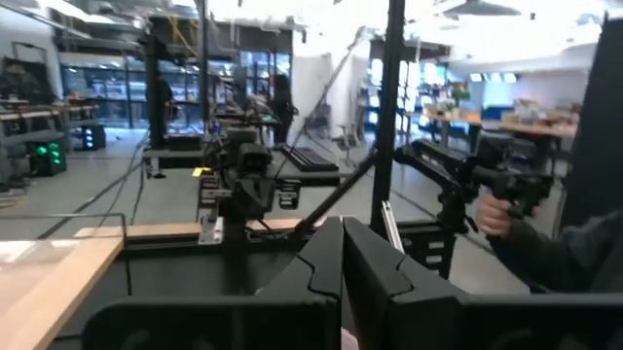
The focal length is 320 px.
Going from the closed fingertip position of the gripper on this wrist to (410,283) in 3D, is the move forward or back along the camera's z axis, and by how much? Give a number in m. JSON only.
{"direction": "back", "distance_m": 0.048}

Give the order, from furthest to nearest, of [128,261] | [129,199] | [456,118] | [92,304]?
[456,118] > [129,199] > [128,261] > [92,304]

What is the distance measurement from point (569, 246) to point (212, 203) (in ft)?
2.804

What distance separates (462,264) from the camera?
2593mm

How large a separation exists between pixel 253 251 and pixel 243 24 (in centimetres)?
500.4

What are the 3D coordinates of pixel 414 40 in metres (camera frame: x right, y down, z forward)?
(1.657, -2.287, 5.185)

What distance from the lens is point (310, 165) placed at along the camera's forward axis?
51.31 inches

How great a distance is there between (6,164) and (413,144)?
5525 mm

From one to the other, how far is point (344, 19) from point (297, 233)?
507.9cm

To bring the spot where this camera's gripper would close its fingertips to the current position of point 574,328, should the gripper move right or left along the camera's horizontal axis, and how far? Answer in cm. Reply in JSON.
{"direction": "right", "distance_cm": 2.0}

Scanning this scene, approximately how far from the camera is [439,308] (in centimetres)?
4.2

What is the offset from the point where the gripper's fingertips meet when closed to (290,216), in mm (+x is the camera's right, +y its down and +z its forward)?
(-82, 97, 852)

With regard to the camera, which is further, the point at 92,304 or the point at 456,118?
the point at 456,118

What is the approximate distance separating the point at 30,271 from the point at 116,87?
19.869 ft

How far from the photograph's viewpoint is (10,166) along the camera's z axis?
4293 mm

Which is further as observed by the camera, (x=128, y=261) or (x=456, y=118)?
(x=456, y=118)

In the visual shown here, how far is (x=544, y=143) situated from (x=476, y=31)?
8.103ft

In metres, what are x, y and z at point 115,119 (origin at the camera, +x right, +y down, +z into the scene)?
(-3.449, -1.030, 5.423)

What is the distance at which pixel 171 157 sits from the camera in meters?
1.154

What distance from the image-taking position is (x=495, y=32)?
475.8 centimetres

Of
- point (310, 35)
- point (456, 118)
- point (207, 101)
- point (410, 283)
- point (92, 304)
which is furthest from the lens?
point (310, 35)

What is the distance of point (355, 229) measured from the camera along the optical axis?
9.3 centimetres

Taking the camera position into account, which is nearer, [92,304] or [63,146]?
[92,304]

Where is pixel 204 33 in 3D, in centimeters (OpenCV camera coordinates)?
(-41.3, -54.8, 118.3)

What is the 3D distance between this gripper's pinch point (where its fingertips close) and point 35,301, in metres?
0.362

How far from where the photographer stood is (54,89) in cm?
503.7

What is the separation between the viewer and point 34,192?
3918 mm
